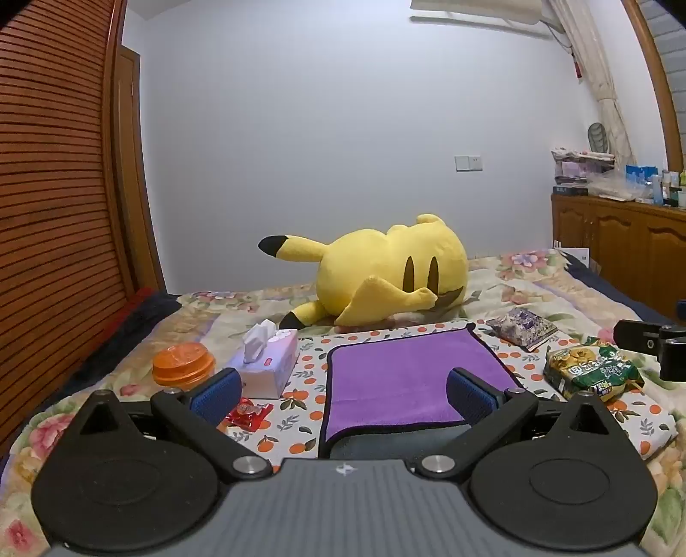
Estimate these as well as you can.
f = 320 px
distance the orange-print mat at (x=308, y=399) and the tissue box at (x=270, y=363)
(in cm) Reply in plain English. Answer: Going straight from the orange-print mat at (x=308, y=399) to the tissue box at (x=270, y=363) covers 8 cm.
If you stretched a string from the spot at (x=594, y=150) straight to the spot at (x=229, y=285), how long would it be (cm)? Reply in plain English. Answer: A straight line from the spot at (x=594, y=150) to the spot at (x=229, y=285) would be 263 cm long.
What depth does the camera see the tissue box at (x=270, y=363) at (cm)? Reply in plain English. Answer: From the look of it, the tissue box at (x=270, y=363) is 48 cm from the camera.
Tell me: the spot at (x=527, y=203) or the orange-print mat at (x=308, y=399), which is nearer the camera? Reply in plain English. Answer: In the depth comparison of the spot at (x=527, y=203) and the orange-print mat at (x=308, y=399), the closer one is the orange-print mat at (x=308, y=399).
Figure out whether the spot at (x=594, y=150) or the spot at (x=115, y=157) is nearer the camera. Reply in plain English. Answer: Weighing the spot at (x=115, y=157) against the spot at (x=594, y=150) for camera distance, the nearer is the spot at (x=115, y=157).
